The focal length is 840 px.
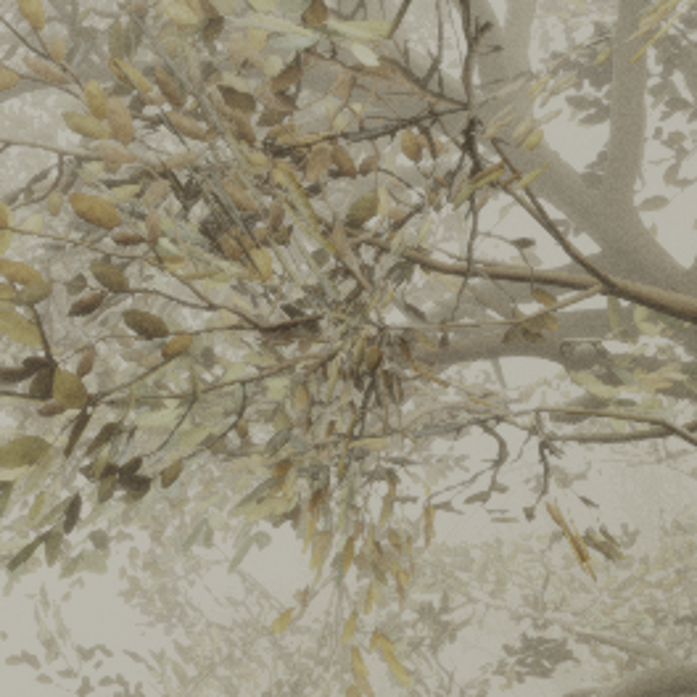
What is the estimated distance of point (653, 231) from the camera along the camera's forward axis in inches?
292

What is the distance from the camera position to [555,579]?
900 cm

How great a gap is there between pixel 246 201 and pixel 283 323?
419mm

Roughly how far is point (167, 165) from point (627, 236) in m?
4.36

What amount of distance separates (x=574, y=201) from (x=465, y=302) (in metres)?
1.26

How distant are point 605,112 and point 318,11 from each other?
4.45 m

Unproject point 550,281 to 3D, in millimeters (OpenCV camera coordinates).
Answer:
(797, -255, 3521)

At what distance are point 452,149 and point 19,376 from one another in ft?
24.1

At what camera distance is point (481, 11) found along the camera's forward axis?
646cm

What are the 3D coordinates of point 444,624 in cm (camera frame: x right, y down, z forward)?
(89, 267, 802)

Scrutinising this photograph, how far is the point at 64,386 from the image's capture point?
2536 mm

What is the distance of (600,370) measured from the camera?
514 cm

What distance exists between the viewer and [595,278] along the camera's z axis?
3593 mm

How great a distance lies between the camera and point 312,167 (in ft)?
9.66

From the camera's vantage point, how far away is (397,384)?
10.1ft

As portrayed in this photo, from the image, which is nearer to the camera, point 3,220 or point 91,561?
point 3,220

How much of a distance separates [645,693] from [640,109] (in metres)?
4.14

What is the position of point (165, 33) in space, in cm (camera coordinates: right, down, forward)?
(-89, -147, 406)

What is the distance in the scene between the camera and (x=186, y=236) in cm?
300
